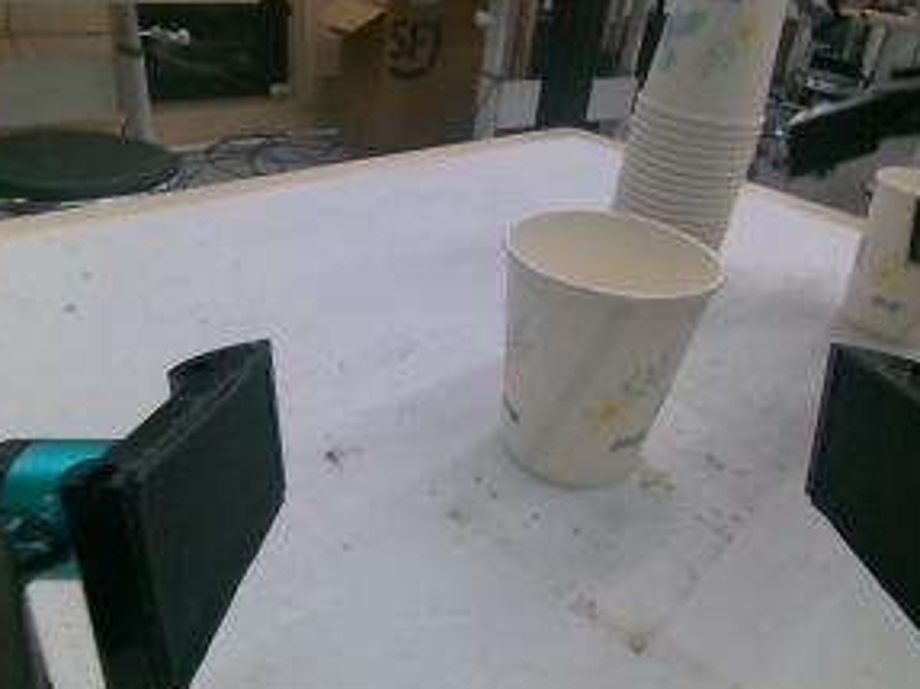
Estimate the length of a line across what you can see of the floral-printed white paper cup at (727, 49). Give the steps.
Physical size ≈ 5.9 cm
Endpoints: (663, 35), (772, 60)
Size in the image = sqrt((772 - 663)^2 + (60 - 35)^2) = 112 px
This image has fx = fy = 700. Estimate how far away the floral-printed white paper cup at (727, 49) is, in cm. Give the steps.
Depth = focal length * physical size / size in the image = 700 * 5.9 / 112 = 36.9 cm
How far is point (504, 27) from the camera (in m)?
2.267
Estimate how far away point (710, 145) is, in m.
0.377
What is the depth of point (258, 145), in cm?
264.0
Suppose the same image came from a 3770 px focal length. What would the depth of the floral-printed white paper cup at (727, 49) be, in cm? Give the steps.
Depth = focal length * physical size / size in the image = 3770 * 5.9 / 112 = 198.6 cm
